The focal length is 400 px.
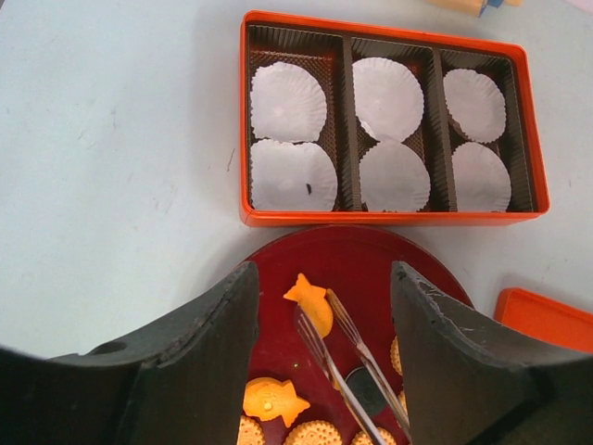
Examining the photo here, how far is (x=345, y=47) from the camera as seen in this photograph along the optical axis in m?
0.411

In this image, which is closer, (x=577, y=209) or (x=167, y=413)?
(x=167, y=413)

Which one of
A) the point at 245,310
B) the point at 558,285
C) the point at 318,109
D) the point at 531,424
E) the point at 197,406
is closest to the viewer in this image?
the point at 531,424

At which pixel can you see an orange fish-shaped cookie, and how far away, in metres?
[314,300], 0.388 metres

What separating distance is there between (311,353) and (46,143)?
0.313 m

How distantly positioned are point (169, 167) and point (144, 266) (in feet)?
0.319

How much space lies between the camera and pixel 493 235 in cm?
44.7

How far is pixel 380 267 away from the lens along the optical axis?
0.411 metres

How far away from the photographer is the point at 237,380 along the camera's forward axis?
0.112m

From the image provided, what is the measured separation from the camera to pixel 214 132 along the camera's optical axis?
1.347 ft

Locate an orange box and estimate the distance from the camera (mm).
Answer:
[387,221], 390 mm

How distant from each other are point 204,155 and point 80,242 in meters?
0.137

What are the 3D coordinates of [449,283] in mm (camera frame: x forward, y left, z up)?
(403, -160, -63)

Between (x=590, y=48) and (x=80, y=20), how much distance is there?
64.4cm

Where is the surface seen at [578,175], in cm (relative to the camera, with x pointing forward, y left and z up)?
(48.6, -36.6, 6.1)

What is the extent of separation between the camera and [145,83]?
40.8 centimetres

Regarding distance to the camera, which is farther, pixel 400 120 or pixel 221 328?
pixel 400 120

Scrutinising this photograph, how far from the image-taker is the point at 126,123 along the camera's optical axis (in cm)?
39.7

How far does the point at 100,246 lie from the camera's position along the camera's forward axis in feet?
1.222
